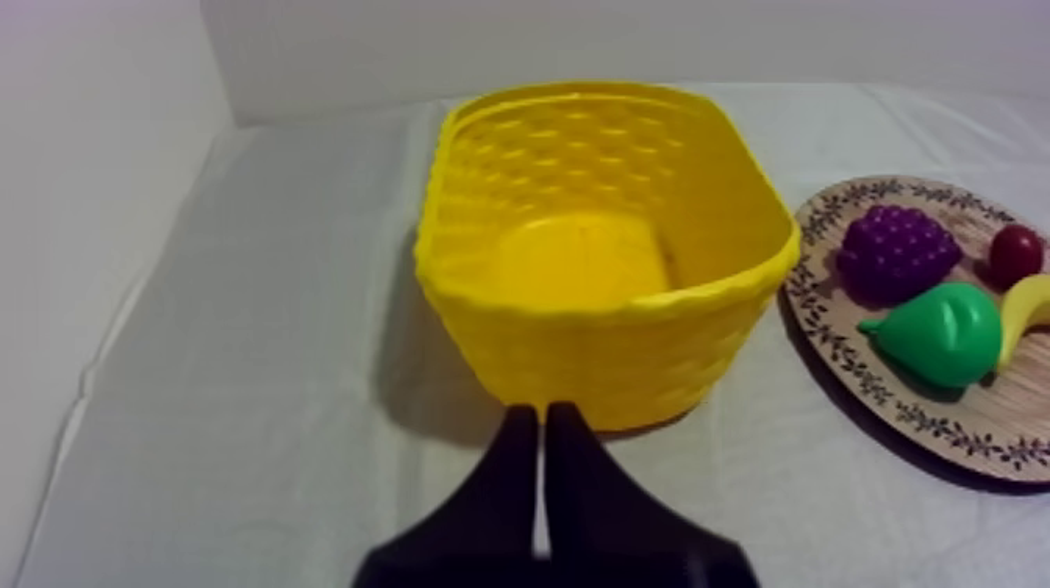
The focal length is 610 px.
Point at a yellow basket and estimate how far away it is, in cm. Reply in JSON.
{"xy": [607, 246], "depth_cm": 45.4}
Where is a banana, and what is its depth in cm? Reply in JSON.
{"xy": [1025, 301], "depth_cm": 32.6}
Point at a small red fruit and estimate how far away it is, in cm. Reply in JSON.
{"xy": [1014, 254], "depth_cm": 36.4}
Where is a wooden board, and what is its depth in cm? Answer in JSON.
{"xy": [986, 432], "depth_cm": 29.2}
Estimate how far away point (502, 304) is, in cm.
25.4
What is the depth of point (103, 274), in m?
0.416
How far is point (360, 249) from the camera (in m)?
0.475
